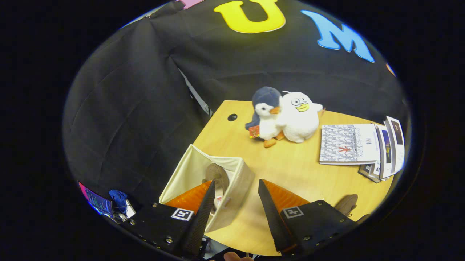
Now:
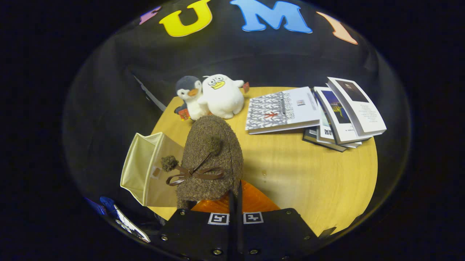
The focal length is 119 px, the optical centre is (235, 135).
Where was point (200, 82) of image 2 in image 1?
[281, 97]
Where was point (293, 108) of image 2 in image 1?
[362, 146]
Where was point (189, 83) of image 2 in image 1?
[274, 98]
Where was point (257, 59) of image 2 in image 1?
[327, 79]
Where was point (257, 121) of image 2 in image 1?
[331, 154]
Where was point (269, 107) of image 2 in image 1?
[342, 140]
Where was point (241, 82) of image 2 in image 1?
[321, 106]
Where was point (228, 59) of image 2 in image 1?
[298, 72]
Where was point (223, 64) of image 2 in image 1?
[289, 76]
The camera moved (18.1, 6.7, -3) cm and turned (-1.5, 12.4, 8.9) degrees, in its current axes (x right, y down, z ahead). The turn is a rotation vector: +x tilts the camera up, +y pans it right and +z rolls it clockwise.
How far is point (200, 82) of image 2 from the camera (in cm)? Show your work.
In image 1: (281, 97)
Lens distortion: too large to triangulate
Depth by eye ≈ 39.5 cm
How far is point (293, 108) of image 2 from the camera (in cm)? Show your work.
In image 1: (362, 146)
Lens distortion: too large to triangulate
Depth by eye ≈ 33.5 cm
